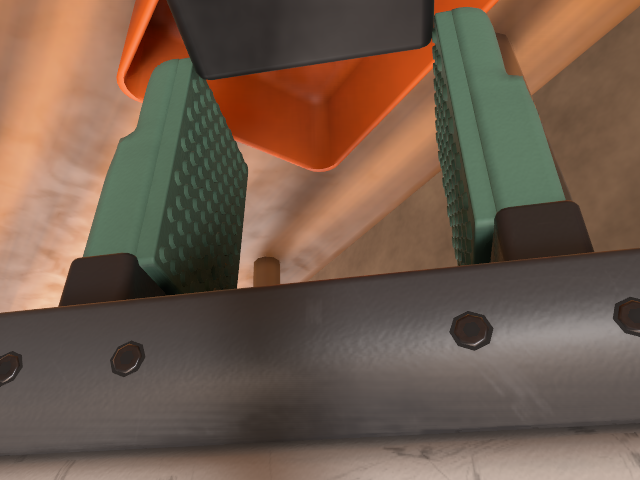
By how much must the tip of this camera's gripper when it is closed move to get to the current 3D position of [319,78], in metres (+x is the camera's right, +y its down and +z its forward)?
(-0.002, -0.046, 0.137)

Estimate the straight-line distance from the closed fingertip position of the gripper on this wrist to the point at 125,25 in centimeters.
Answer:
15.5

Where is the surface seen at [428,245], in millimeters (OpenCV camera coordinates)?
(261, 13, 1301)

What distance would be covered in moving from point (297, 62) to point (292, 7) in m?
0.01

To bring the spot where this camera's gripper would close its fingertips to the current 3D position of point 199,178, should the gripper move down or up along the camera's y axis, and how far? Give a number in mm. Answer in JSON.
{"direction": "down", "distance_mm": 20}

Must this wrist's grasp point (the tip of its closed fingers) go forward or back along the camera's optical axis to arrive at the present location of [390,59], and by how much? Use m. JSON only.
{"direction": "forward", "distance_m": 0.101}

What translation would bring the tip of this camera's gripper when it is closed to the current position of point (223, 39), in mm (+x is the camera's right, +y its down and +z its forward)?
(-20, -7, -22)

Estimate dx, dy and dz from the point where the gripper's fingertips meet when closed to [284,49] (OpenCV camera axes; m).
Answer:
(-0.009, -0.006, -0.019)

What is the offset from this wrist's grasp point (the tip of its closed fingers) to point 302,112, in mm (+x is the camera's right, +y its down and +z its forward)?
(-10, -30, 137)

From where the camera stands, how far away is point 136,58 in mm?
218

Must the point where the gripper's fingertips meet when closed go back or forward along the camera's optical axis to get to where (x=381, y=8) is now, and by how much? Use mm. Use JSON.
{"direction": "back", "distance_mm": 25}

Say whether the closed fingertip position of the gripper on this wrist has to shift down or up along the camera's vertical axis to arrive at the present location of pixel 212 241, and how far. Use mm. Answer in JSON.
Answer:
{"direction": "down", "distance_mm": 33}

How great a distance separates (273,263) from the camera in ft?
1.30

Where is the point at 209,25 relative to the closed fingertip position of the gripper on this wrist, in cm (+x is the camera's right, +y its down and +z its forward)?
(-2.3, -0.8, -2.4)

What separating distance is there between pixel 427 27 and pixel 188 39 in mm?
47

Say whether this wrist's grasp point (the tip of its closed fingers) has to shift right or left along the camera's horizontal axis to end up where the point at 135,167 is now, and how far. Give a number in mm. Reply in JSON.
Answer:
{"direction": "left", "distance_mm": 35}

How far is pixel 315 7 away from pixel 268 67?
0.02 m

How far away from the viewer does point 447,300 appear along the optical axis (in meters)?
0.07

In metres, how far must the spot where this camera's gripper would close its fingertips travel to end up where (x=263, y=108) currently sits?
0.13

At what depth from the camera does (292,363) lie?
0.07 m
